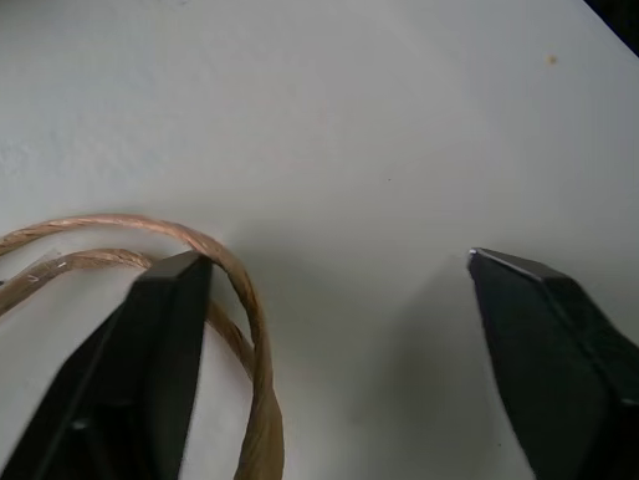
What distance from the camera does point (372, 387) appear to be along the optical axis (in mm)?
93

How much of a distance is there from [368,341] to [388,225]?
2.6 centimetres

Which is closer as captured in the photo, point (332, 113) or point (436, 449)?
point (436, 449)

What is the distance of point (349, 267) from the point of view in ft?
0.336

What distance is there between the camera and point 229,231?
103mm

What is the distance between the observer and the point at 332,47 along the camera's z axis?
123mm

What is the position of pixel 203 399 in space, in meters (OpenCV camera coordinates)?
(-0.021, 0.029, 0.089)

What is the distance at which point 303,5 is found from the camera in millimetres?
127

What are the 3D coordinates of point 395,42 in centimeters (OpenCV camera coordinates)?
(1.9, -5.0, 12.4)

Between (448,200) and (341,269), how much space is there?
0.095 feet

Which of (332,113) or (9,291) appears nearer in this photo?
(9,291)

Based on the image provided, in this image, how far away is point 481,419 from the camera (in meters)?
0.091

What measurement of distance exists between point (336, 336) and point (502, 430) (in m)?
0.035

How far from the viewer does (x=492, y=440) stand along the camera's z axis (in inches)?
3.53

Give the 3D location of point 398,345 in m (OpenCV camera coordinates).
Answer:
(0.015, 0.021, 0.097)

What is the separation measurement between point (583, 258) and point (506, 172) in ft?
0.081

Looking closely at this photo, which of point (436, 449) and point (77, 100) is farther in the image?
point (77, 100)

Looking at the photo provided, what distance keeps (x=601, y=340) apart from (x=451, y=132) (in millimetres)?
61

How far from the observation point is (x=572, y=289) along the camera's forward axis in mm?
82

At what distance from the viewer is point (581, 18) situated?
0.422 feet

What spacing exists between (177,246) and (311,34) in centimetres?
6.5
